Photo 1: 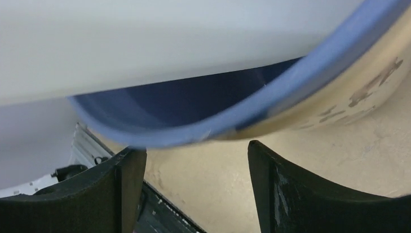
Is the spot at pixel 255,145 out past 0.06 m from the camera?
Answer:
yes
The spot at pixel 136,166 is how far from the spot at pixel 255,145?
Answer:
Close to 0.064 m.
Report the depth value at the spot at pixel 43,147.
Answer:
About 0.712 m from the camera.
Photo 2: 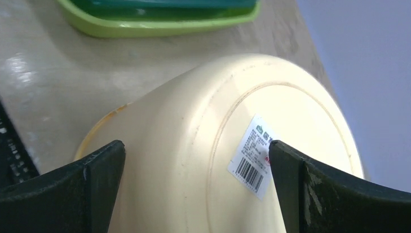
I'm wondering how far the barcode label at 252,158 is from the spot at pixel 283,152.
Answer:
I'd say 0.025 m.
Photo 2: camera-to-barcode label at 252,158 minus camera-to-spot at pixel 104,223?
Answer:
That's about 0.031 m.
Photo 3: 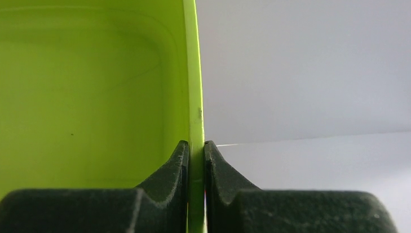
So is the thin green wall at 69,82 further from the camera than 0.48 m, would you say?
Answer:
no
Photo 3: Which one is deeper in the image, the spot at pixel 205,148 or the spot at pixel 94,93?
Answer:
The spot at pixel 94,93 sits farther back.
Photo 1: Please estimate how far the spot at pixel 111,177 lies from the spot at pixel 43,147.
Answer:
I'd say 0.768 m.
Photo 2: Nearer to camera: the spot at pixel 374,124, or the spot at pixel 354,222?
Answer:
The spot at pixel 354,222.
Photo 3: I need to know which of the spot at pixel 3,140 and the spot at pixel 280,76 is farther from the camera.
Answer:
My answer is the spot at pixel 280,76.
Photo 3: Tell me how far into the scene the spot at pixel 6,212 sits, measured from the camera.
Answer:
Roughly 0.033 m from the viewpoint.
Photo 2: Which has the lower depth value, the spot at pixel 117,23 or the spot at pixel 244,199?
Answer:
the spot at pixel 244,199
